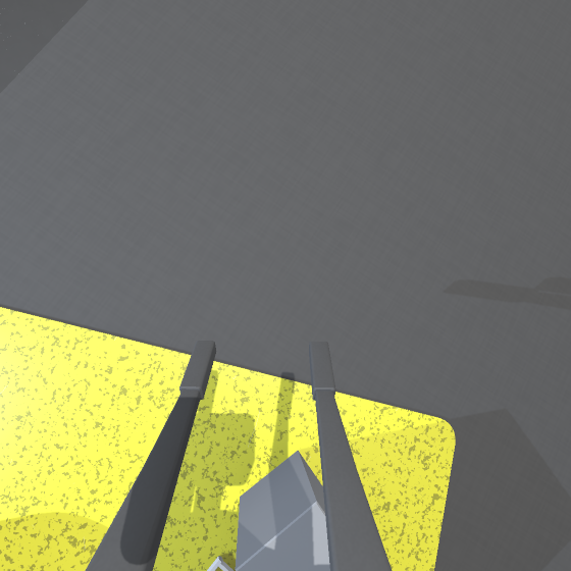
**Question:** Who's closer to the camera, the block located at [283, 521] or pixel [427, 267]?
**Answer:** the block located at [283, 521]

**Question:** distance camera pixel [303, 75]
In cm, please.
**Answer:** 22.5cm

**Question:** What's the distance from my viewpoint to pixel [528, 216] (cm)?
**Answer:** 23.2cm

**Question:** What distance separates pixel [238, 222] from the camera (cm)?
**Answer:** 20.7cm

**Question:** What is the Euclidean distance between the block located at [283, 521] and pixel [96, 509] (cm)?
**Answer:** 11.6cm

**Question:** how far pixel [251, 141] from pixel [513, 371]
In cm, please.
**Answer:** 24.5cm

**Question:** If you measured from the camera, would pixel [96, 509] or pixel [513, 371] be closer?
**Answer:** pixel [96, 509]

